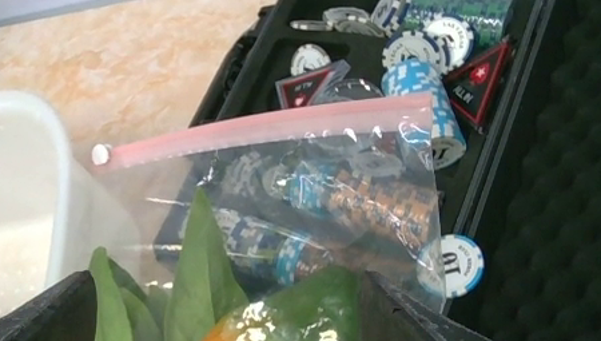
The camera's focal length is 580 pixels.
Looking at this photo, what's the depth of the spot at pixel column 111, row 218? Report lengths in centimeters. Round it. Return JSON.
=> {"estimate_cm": 41}
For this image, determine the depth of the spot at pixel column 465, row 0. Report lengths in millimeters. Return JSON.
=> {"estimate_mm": 426}
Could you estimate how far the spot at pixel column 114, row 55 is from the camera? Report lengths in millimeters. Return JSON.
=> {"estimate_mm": 628}
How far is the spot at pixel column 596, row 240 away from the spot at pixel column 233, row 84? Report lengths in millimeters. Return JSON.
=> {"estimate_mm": 322}
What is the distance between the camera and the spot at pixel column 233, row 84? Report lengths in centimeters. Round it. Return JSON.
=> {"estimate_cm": 53}
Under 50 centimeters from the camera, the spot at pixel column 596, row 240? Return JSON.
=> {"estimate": true}
